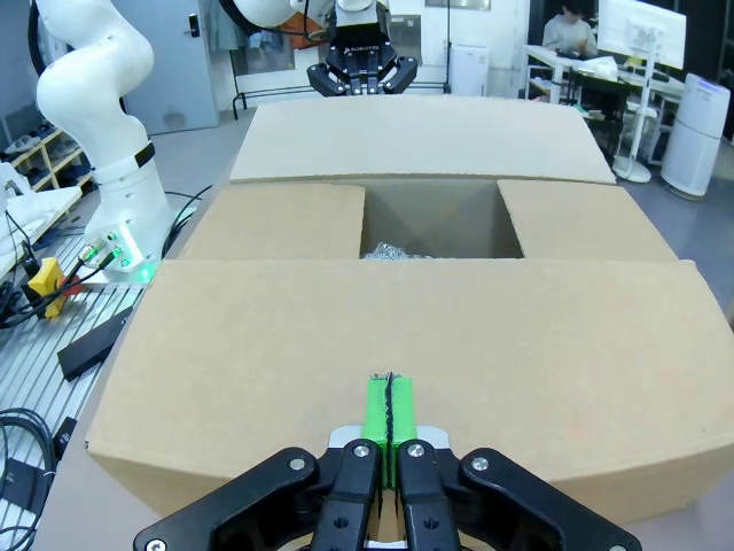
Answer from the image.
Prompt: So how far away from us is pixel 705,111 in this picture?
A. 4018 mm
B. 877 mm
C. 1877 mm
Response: C

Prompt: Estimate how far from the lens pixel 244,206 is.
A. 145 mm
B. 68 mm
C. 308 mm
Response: C

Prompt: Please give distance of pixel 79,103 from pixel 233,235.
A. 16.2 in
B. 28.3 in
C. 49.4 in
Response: A

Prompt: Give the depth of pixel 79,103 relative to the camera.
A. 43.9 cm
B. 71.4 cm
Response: A

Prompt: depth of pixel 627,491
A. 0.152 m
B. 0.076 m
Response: A

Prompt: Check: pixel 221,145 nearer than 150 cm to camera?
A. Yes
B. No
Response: B

